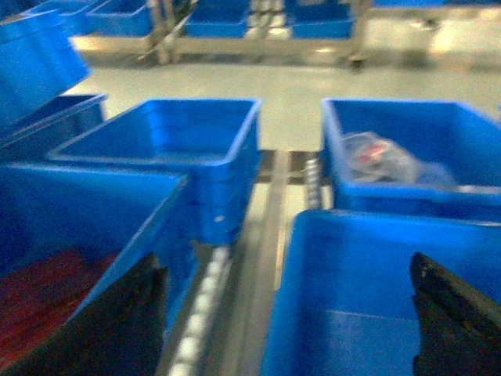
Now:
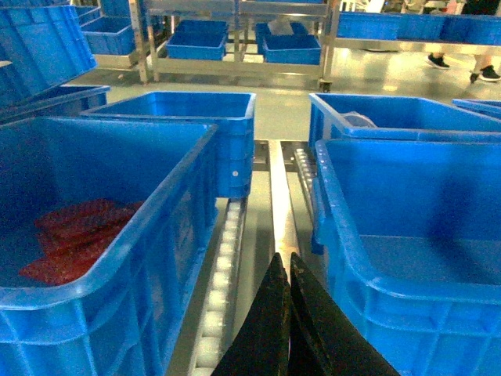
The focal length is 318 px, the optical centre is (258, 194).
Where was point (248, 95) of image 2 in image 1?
[251, 104]
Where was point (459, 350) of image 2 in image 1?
out of view
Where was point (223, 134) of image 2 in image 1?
[202, 178]
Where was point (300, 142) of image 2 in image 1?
[313, 153]
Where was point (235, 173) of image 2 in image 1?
[218, 219]
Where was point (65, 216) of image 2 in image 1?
[25, 281]
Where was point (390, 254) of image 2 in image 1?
[386, 345]
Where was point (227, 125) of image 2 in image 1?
[206, 170]
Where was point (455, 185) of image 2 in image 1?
[477, 270]
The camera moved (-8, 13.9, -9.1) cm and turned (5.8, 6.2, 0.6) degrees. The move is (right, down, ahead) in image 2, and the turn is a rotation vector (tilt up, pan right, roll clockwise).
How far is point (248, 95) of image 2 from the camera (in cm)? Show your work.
Same point in image 1: (251, 104)
Lens distortion: small
With the camera's turn undone = (251, 104) rotated by (-5.8, -6.2, -0.6) degrees = (216, 138)
Parallax in y = 138 - 95 = 43 px
Pixels from centre = 138 - 194 = -56 px
Depth = (focal length * move down - pixels from centre * move ahead) / parallax = (318 * 13.9 - (-56) * (-9.1)) / 43 = (4420.2 - 509.6) / 43 = 3910.6 / 43 = 90.9 cm
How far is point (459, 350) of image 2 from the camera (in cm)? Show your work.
Same point in image 1: out of view, so can't triangulate
Depth ≈ 19.1 cm
